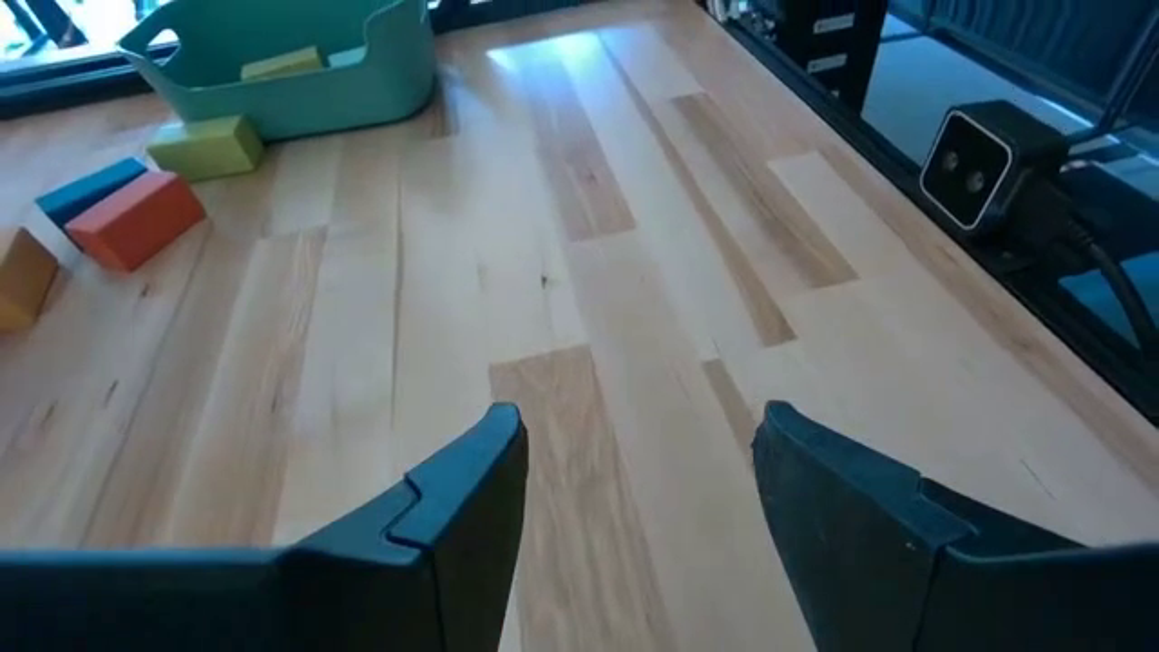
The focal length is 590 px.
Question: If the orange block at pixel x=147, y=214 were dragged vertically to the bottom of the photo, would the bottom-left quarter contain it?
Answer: Yes.

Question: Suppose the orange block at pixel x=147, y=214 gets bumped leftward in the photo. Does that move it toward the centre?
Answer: No.

